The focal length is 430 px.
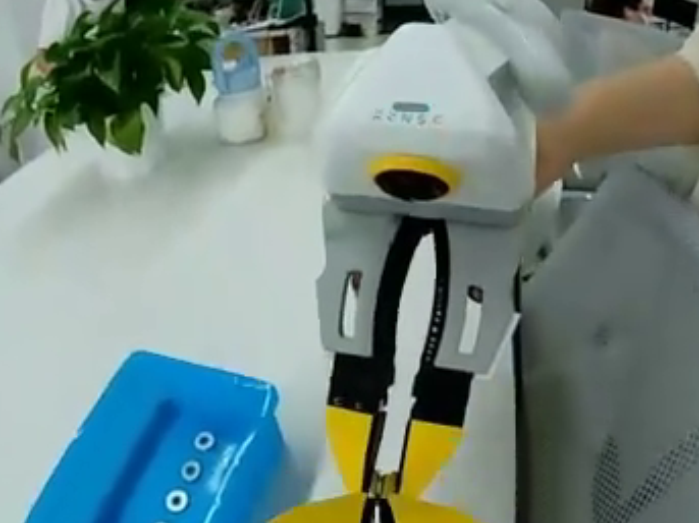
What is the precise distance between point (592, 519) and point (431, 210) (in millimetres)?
207

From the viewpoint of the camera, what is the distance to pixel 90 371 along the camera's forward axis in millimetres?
331

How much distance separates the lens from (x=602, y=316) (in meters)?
0.256

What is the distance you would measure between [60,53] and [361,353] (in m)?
0.652

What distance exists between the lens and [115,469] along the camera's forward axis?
238 mm

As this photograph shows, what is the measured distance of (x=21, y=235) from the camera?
1.855ft

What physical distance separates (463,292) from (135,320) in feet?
1.123

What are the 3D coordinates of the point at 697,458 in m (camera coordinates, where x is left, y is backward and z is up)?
(-0.173, -0.144, -0.098)

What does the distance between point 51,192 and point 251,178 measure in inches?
17.74

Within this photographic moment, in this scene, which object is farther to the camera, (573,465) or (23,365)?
(23,365)

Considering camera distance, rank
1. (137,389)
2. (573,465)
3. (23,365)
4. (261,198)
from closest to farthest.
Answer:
(573,465) → (137,389) → (23,365) → (261,198)

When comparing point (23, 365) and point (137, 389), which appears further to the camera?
point (23, 365)

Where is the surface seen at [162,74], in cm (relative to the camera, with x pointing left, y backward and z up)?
(28.9, -56.5, 28.7)

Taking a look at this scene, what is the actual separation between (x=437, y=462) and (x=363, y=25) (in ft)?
20.341

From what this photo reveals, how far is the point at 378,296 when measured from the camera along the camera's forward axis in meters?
0.167

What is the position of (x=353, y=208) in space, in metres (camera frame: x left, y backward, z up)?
(-0.002, -0.167, 0.021)

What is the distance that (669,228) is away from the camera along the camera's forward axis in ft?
0.719

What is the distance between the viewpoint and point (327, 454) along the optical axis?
0.262m

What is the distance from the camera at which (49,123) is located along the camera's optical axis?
532 millimetres

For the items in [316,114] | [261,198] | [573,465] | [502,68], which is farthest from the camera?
[316,114]

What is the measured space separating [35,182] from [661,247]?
3.495 feet

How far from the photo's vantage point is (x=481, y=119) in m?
0.105
